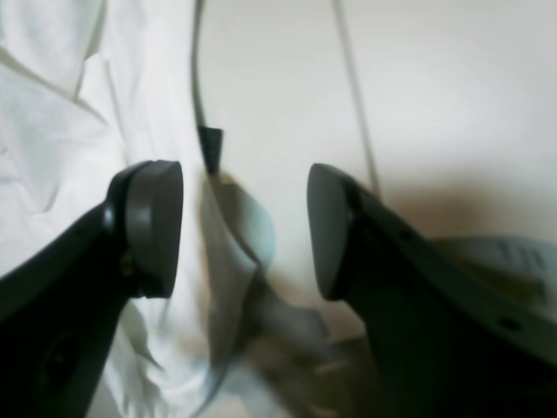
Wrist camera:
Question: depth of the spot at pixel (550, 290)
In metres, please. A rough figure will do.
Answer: 0.10 m

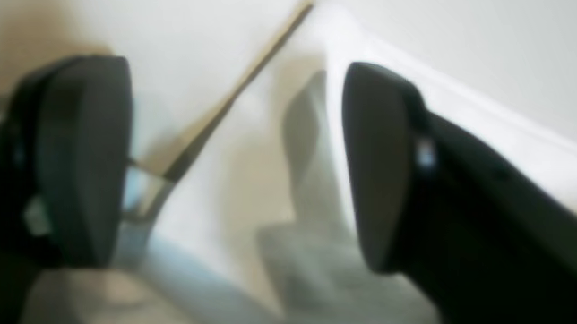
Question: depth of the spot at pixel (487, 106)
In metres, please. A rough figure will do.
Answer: 0.14 m

